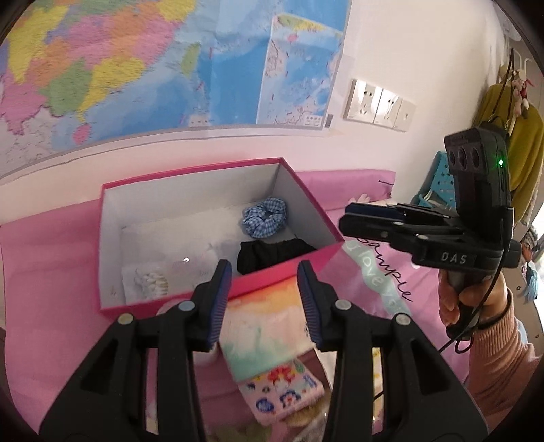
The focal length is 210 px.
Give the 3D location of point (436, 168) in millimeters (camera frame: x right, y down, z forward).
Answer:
(700, -186, 621)

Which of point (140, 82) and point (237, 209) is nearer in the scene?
point (140, 82)

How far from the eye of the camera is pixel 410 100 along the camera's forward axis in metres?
0.367

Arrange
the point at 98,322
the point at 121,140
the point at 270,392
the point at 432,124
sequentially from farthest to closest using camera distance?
the point at 432,124 → the point at 121,140 → the point at 98,322 → the point at 270,392

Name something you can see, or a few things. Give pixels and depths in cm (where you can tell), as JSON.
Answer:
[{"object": "pink cloth", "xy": [51, 289]}, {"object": "blue checked scrunchie", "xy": [265, 218], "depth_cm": 33.1}, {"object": "pink box", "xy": [218, 238], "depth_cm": 31.4}, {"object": "black scrunchie", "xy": [269, 255], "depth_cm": 22.5}]

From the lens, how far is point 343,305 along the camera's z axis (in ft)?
0.246

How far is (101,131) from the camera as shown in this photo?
0.211 metres

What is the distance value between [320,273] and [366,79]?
14.38 inches

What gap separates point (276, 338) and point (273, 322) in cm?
1.8

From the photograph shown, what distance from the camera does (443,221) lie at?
0.139 m

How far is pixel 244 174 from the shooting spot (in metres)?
0.324

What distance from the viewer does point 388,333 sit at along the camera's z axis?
0.200ft

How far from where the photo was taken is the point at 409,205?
0.179 meters

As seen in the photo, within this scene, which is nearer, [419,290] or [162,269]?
[162,269]

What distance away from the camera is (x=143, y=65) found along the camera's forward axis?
180 mm

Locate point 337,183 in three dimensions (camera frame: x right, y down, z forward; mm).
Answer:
(164, -68, 439)

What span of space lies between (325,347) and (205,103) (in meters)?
0.296

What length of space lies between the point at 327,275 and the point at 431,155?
673 mm
